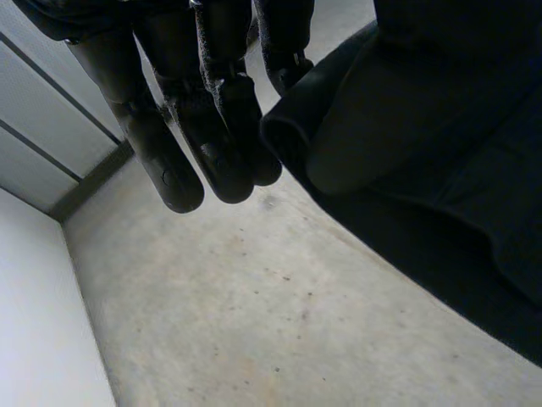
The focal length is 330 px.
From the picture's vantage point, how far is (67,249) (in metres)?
1.11

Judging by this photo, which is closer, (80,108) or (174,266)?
(174,266)

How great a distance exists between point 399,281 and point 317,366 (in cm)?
19.9

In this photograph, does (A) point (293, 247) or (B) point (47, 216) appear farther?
(B) point (47, 216)

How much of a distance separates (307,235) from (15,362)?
0.61m

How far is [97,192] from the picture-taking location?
1.25 m

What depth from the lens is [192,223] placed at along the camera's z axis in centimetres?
90.3

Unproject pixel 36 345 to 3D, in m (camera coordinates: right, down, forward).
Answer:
(-0.489, 0.289, 0.685)

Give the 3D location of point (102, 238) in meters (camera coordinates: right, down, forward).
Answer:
(-0.543, 0.104, 1.062)

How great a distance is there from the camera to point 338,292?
0.61 meters

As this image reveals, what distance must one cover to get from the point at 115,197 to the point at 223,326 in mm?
736

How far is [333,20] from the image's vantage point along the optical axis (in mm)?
1323

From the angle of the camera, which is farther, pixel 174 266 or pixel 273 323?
pixel 174 266

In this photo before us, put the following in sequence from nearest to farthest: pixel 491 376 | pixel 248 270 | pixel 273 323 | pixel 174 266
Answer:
pixel 491 376 < pixel 273 323 < pixel 248 270 < pixel 174 266

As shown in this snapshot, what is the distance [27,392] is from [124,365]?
0.18 metres

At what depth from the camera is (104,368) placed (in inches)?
29.66

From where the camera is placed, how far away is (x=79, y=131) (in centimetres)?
117.2

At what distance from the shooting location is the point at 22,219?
1.05 meters

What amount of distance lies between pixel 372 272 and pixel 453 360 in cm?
18.1

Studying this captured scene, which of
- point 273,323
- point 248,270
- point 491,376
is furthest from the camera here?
point 248,270

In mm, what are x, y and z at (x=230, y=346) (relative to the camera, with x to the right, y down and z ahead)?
(-79, 270, 639)

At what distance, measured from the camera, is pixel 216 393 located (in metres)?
0.60
